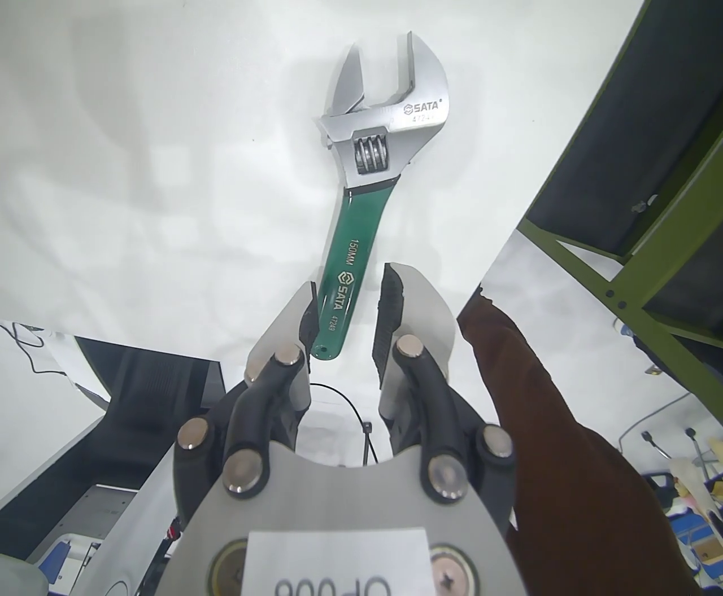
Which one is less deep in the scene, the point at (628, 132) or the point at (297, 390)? The point at (297, 390)
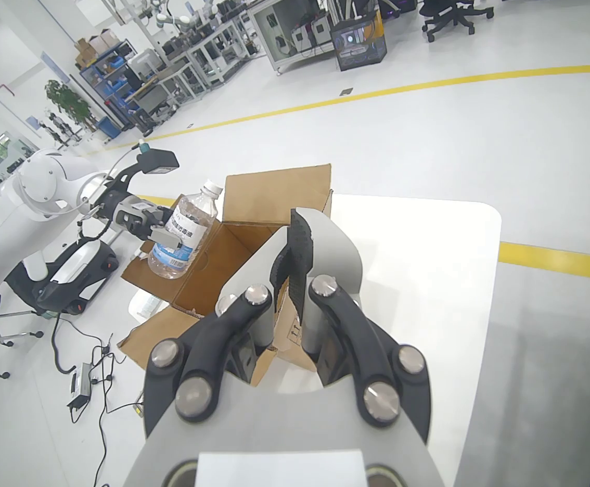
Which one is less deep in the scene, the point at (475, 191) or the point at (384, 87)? The point at (475, 191)
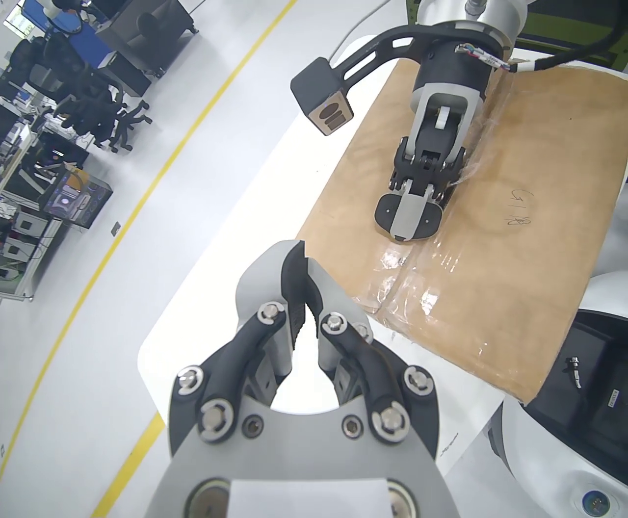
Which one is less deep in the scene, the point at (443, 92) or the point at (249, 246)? The point at (443, 92)
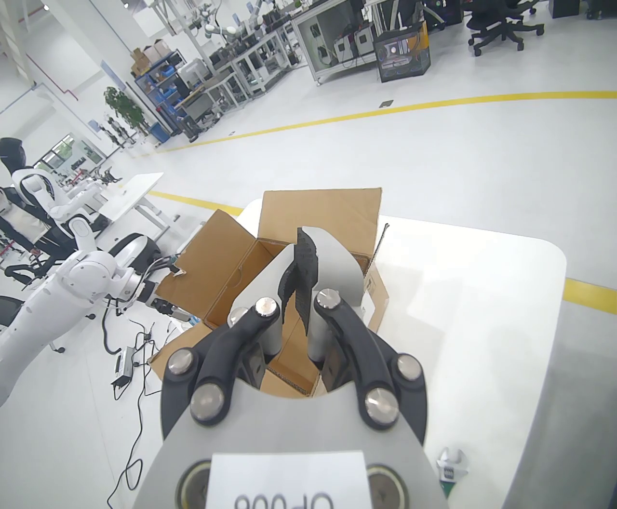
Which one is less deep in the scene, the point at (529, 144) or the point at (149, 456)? The point at (149, 456)
